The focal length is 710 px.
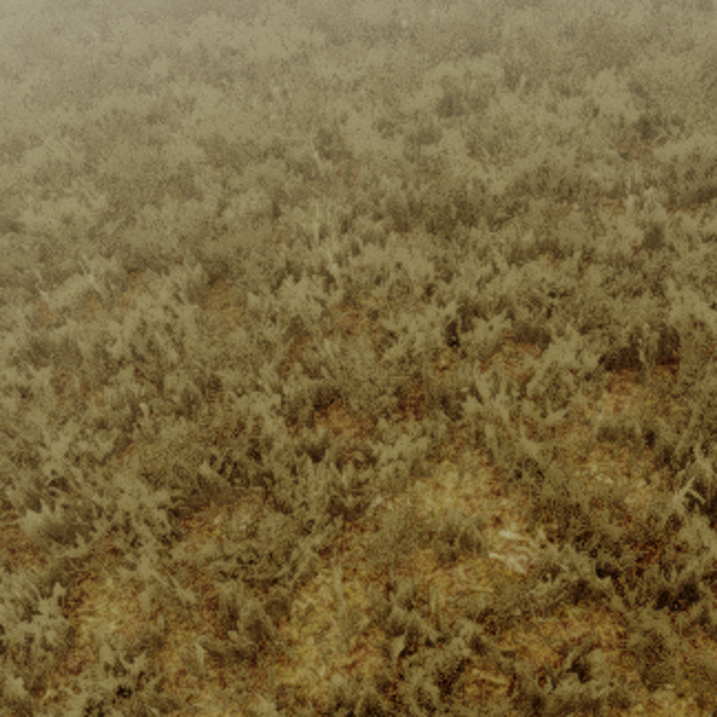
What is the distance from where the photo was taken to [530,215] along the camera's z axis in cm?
543

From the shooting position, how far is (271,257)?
535 centimetres

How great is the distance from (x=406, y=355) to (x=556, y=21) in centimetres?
651

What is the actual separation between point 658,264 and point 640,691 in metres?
2.87

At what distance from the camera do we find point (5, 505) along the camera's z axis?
3.92 meters

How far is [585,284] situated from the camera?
462 centimetres

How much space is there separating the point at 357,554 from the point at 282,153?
4647 millimetres

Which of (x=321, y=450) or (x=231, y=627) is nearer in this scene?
(x=231, y=627)

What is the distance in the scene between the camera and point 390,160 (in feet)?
20.7

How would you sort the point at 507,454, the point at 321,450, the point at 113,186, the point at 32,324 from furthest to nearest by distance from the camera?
the point at 113,186 > the point at 32,324 > the point at 321,450 > the point at 507,454

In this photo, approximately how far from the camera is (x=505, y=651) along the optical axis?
3.36m

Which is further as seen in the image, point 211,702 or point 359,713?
point 211,702

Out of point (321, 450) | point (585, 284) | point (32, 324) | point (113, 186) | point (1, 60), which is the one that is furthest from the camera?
point (1, 60)

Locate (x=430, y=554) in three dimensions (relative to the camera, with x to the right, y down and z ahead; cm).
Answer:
(40, 107, 380)

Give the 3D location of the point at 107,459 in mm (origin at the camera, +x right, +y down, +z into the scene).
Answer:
(-1461, 598, 4208)

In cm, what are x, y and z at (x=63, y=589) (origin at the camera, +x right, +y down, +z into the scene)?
(-141, 112, 345)

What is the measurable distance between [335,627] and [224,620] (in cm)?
60

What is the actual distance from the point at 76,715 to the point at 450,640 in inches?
64.8

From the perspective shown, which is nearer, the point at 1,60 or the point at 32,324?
the point at 32,324

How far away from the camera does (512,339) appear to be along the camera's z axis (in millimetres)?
5030

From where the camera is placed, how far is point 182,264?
5862 millimetres

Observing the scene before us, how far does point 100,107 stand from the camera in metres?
7.36

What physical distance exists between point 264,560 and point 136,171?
4.14 metres
